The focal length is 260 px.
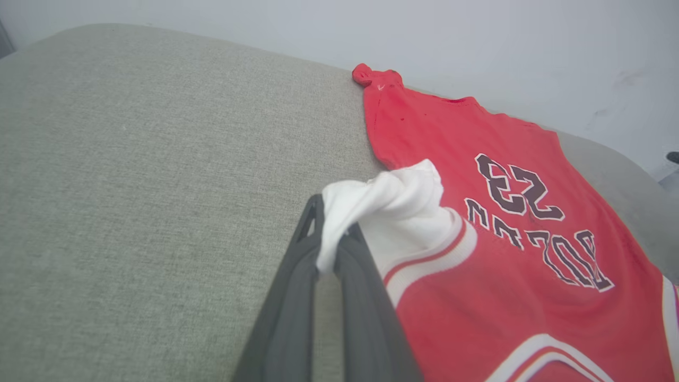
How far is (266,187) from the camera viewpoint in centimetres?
20.5

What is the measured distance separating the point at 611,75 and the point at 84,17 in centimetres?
119.8

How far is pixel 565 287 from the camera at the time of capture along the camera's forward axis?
0.209 meters

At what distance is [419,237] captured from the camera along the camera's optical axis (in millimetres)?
113

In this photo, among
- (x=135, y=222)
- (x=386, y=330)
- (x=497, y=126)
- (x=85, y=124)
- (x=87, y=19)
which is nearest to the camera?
(x=386, y=330)

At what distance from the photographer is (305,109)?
29.0cm

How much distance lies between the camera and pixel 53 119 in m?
0.203

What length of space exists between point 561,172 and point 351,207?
39.1cm

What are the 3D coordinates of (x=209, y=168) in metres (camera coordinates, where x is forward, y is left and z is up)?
(0.203, 0.099, 0.011)

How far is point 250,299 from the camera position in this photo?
0.154 metres

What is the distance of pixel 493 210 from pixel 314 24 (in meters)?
0.484

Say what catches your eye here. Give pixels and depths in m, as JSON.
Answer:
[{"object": "white shoulder panel", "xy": [392, 196], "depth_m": 0.099}]

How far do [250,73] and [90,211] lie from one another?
0.227 m

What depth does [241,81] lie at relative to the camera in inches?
11.83

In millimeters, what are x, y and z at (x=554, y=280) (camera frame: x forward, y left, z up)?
(210, -185, -83)

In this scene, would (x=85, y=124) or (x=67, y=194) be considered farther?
(x=85, y=124)

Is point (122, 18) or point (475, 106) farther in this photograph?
point (122, 18)

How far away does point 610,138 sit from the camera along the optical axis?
0.714 m
